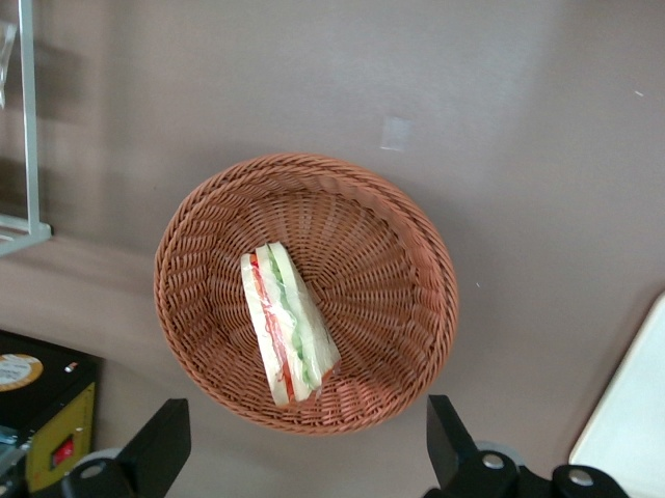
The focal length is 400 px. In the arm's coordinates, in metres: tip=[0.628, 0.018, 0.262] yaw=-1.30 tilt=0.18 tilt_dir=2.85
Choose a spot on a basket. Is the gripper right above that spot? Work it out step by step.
Basket: at (400, 214)
Spot straight below the gripper: (346, 227)
Offset right in the image ~ 0.049 m
Offset up in the image ~ 0.025 m
Image right, in the arm's axes = (cos(yaw), sin(yaw)) = (cos(-1.30), sin(-1.30)) = (0.267, -0.964)
Image up, in the arm's axes = (-sin(yaw), cos(yaw)) = (0.964, 0.267)
Move = offset right * image right + offset up * image up = 0.049 * (0.267, -0.964) + 0.025 * (0.964, 0.267) = (0.037, -0.041) m
Goal = tip + move = (0.628, 0.018) + (0.037, -0.041) = (0.665, -0.023) m
Distance to move = sqrt(0.037**2 + (-0.041)**2) = 0.055 m
Lined up (within 0.02 m)? 0.055 >= 0.02, so no
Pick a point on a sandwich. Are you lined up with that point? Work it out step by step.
Sandwich: at (286, 325)
Spot straight below the gripper: (346, 227)
Offset right in the image ~ -0.048 m
Offset up in the image ~ -0.070 m
Image right, in the arm's axes = (cos(yaw), sin(yaw)) = (cos(-1.30), sin(-1.30)) = (0.267, -0.964)
Image up, in the arm's axes = (-sin(yaw), cos(yaw)) = (0.964, 0.267)
Move = offset right * image right + offset up * image up = -0.048 * (0.267, -0.964) + (-0.070) * (0.964, 0.267) = (-0.080, 0.028) m
Goal = tip + move = (0.628, 0.018) + (-0.080, 0.028) = (0.548, 0.046) m
Distance to move = sqrt((-0.080)**2 + 0.028**2) = 0.085 m
Lined up (within 0.02 m)? 0.085 >= 0.02, so no
